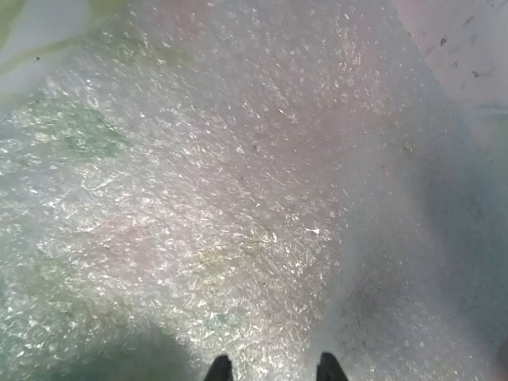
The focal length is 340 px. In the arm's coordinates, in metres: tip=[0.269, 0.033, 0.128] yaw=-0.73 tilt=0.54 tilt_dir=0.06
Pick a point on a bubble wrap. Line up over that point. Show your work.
Bubble wrap: pixel (239, 189)
Going straight down, the gripper lands at: (199, 236)
Error right in the picture ≈ 0.025 m
Error up in the picture ≈ 0.025 m
Picture right, in the arm's axes = (cos(yaw), sin(yaw)) = (cos(-0.73), sin(-0.73)) = (0.745, -0.667)
Picture up, in the arm's axes = (-sin(yaw), cos(yaw)) = (0.667, 0.745)
Move = error right * picture right + error up * picture up = 0.025 * (0.745, -0.667) + 0.025 * (0.667, 0.745) = (0.035, 0.002) m
Target = tip + move = (0.269, 0.033) + (0.035, 0.002) = (0.304, 0.035) m
Length of the move = sqrt(0.035^2 + 0.002^2) = 0.035 m
Lined up already (within 0.02 m)? 0.035 >= 0.02, so no
